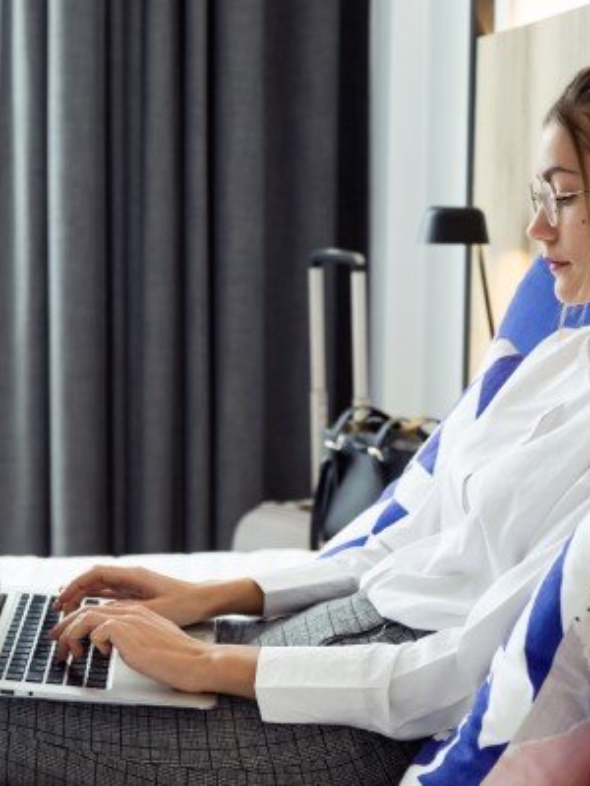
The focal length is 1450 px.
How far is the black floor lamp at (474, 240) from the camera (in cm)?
253.3
